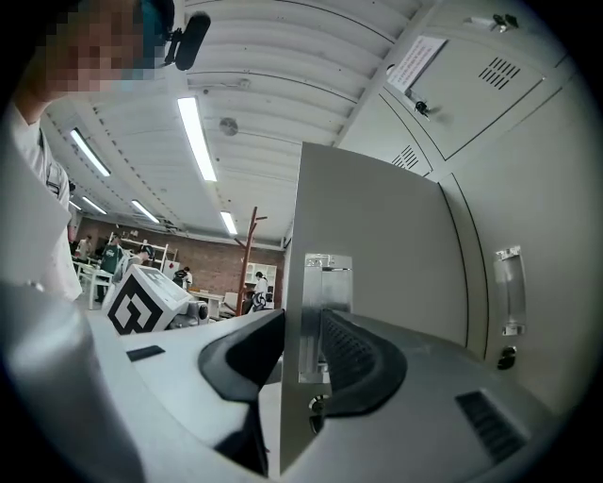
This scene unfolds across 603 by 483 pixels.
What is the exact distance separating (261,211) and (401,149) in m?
3.27

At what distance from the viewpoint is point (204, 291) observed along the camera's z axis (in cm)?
396.2

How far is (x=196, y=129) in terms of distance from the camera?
3.313ft

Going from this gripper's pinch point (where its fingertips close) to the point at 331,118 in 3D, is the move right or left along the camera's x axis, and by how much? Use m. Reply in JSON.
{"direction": "right", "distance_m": 0.324}

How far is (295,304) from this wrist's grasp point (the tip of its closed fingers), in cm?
0.3

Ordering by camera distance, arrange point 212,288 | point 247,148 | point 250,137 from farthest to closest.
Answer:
1. point 212,288
2. point 247,148
3. point 250,137

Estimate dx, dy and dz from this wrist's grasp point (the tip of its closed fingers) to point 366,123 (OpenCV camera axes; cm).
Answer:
(24.6, -49.8, 31.5)

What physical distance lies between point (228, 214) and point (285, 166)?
5.275 feet

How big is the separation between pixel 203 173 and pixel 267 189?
1141 millimetres

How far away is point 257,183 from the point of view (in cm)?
235.4

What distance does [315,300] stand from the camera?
0.11 meters

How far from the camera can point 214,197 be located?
2.67m

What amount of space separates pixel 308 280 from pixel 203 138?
71.56 inches

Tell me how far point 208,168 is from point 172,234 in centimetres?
439.4

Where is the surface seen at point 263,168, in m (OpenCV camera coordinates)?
(-0.612, -1.124, 2.027)

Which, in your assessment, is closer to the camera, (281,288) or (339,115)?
(339,115)

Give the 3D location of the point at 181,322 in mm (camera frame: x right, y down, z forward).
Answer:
(-126, 84, 109)

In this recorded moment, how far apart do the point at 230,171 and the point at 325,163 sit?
98.82 inches

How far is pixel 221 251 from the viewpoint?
14.693ft

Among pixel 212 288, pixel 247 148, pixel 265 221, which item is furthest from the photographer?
pixel 212 288

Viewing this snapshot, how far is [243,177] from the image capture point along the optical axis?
2.21 m

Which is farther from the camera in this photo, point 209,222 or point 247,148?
point 209,222

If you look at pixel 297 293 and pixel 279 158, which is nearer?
pixel 297 293

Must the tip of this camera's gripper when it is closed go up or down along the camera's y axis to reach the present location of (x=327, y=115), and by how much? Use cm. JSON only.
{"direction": "up", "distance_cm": 143.6}

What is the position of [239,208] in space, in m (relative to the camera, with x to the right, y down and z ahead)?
(-1.477, -0.771, 3.134)

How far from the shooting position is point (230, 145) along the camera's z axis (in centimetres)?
160.3

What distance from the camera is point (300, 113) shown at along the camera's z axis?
125.2 cm
